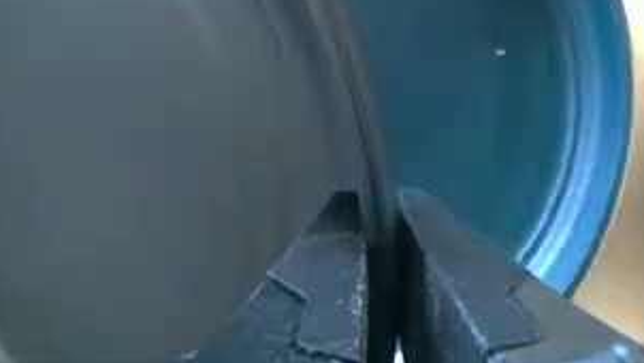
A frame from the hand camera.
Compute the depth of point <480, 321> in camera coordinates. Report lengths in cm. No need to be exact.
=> 7
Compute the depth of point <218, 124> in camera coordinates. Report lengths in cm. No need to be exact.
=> 14
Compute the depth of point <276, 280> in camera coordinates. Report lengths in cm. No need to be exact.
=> 8
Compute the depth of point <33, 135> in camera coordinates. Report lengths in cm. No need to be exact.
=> 16
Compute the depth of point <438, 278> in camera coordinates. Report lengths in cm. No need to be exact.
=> 8
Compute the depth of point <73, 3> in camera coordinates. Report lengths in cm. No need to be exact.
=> 15
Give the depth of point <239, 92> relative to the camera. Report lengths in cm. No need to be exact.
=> 13
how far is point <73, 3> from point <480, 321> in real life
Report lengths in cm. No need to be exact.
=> 12
